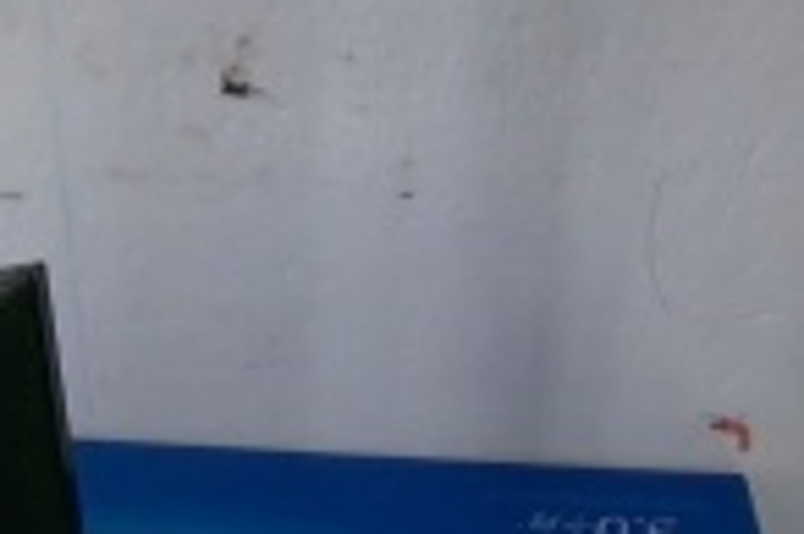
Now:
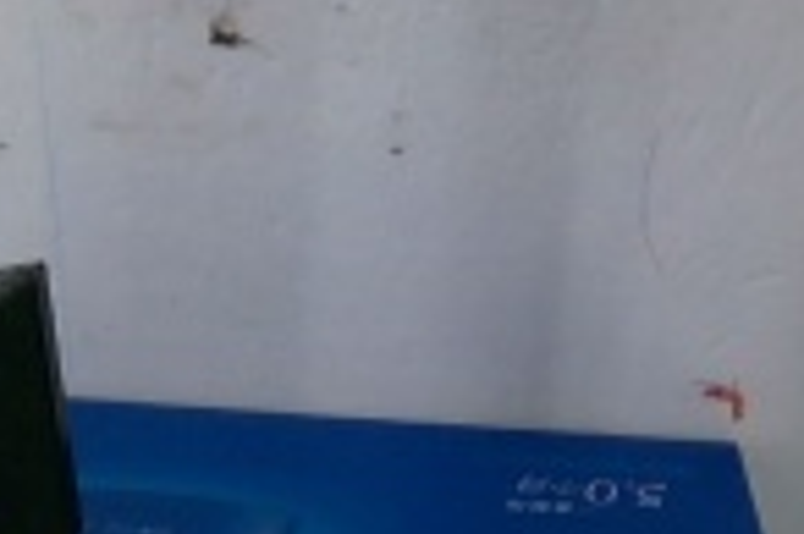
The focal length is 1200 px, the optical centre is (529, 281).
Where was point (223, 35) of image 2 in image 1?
[233, 85]
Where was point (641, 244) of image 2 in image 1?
[647, 283]
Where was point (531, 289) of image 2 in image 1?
[540, 327]
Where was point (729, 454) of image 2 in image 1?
[736, 486]
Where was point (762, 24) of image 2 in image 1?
[763, 68]
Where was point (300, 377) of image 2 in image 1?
[314, 416]
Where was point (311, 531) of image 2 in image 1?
out of view
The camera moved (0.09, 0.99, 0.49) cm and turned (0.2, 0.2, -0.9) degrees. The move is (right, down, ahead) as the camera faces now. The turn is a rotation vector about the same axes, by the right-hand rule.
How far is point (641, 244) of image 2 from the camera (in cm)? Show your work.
Same point in image 1: (647, 283)
Lens distortion: small
Corrected for the turn = (647, 283) rotated by (-0.2, -0.2, 0.9) degrees = (643, 289)
Disparity in y = 289 - 244 = 45 px
Pixels from centre = 289 - 281 = 8 px
Depth = (focal length * move down - pixels from centre * move ahead) / disparity = (1200 * 0.99 - 8 * 0.49) / 45 = (1188 - 3.92) / 45 = 1184.08 / 45 = 26.3 cm
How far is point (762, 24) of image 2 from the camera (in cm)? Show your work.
Same point in image 1: (763, 68)
Lens distortion: small
Corrected for the turn = (763, 68) rotated by (-0.2, -0.2, 0.9) degrees = (762, 76)
Disparity in y = 76 - 24 = 52 px
Pixels from centre = 76 - 281 = -205 px
Depth = (focal length * move down - pixels from centre * move ahead) / disparity = (1200 * 0.99 - (-205) * 0.49) / 52 = (1188 - (-100.45)) / 52 = 1288.45 / 52 = 24.8 cm
